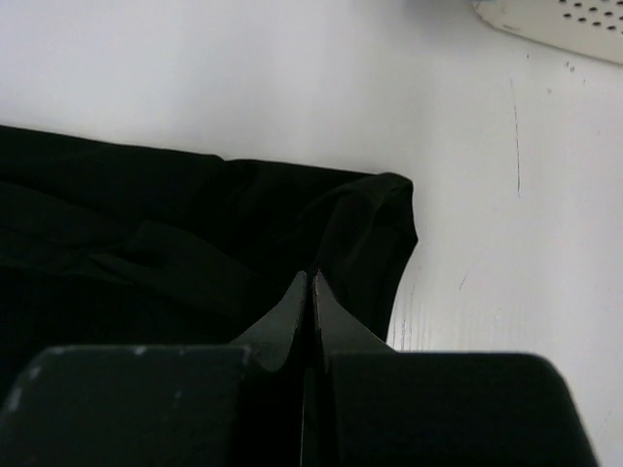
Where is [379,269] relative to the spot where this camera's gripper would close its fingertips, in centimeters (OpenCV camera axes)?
(4.4, 0.6, 11.1)

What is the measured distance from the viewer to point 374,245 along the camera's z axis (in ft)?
0.865

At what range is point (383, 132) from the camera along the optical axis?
28.1 cm

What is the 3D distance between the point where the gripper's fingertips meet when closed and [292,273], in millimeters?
107

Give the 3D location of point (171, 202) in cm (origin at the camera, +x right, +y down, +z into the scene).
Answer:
(-9.9, -2.3, 26.1)

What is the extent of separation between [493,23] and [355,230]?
7.76 inches

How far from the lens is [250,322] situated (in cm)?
24.7

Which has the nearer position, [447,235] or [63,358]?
[63,358]

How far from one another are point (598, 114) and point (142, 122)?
0.345 metres

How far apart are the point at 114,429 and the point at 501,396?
33mm

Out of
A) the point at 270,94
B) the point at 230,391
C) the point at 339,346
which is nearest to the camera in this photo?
the point at 230,391

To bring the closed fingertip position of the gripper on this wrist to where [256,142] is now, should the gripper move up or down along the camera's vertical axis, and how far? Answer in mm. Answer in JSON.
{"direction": "up", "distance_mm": 86}

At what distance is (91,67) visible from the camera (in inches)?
11.35

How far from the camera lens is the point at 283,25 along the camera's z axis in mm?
295

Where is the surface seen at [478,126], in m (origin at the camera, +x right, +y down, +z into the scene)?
(0.121, -0.082, 0.283)

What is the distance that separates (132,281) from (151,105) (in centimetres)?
13.3

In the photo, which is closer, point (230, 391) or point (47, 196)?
point (230, 391)

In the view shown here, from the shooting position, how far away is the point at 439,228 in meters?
0.271

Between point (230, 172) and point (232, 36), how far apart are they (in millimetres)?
113

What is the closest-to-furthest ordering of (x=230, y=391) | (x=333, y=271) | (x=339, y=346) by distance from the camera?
(x=230, y=391) < (x=339, y=346) < (x=333, y=271)

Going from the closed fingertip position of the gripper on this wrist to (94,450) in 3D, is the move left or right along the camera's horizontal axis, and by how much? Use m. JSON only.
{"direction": "left", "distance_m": 0.016}

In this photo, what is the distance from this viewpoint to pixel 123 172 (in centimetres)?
26.5

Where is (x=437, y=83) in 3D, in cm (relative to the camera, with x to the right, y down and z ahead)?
(9.3, -11.7, 28.8)

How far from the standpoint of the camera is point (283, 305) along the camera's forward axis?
108 mm

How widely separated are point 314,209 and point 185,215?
89 mm

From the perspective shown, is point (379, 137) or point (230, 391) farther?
point (379, 137)

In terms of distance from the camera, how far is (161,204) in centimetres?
26.1
